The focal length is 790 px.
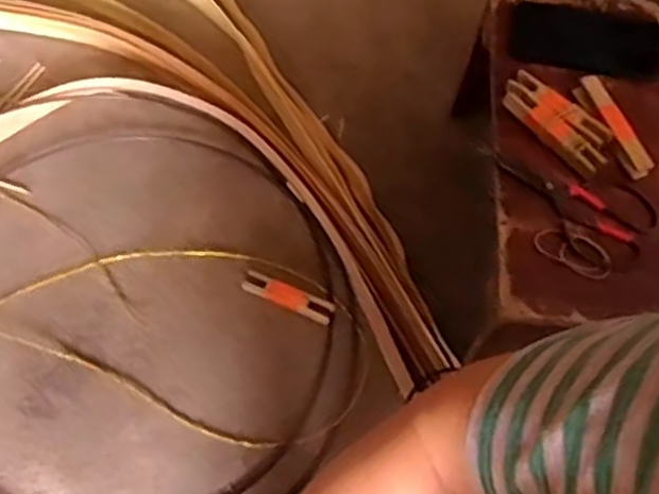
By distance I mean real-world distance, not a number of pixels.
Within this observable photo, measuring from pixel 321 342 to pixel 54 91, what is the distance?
54.0cm

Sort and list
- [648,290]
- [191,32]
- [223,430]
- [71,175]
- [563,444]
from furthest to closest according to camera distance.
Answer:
[191,32], [71,175], [223,430], [648,290], [563,444]

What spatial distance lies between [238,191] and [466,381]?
77.4cm

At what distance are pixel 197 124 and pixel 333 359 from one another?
0.394 meters

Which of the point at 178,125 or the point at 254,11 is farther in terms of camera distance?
the point at 254,11

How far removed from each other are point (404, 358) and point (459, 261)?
0.215m

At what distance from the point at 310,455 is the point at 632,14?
0.653 meters

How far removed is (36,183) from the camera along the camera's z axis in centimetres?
108.9

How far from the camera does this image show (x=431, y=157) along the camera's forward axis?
1.171m

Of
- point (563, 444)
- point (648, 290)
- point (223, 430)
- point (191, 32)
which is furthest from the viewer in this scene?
point (191, 32)

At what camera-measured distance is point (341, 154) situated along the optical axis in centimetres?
109.2

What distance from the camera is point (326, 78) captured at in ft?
4.012

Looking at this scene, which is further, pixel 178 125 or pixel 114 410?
pixel 178 125

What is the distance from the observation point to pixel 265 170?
1122mm

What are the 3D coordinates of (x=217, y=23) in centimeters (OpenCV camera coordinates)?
(-17.6, -35.0, 123.3)

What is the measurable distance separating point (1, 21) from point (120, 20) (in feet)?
0.619

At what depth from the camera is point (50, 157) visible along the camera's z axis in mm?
1108

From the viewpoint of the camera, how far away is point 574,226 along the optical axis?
0.799 m

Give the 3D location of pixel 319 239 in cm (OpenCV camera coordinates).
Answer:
(-1.4, -1.0, 106.9)

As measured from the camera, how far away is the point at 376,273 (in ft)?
3.347

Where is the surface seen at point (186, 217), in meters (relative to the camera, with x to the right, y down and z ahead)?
(-0.196, -0.041, 1.081)

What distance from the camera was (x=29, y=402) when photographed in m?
0.957
